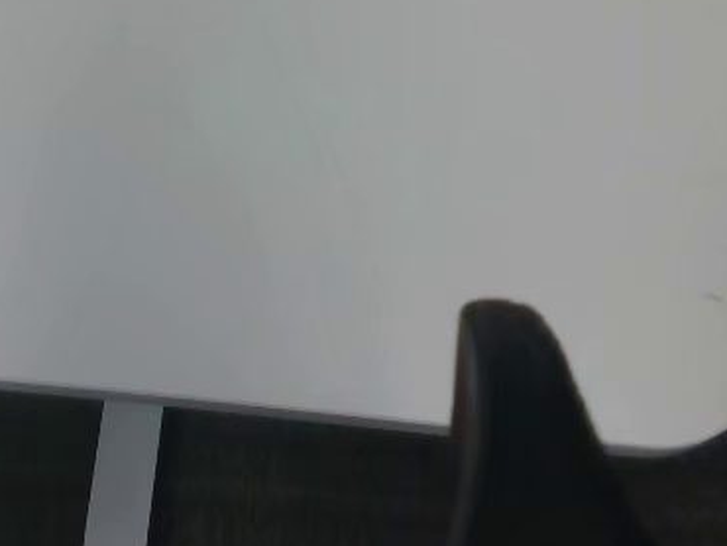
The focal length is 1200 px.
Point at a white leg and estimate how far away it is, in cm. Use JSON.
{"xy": [128, 450], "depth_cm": 122.7}
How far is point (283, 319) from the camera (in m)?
0.479
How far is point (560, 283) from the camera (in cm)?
48.4
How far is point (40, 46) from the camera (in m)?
0.535
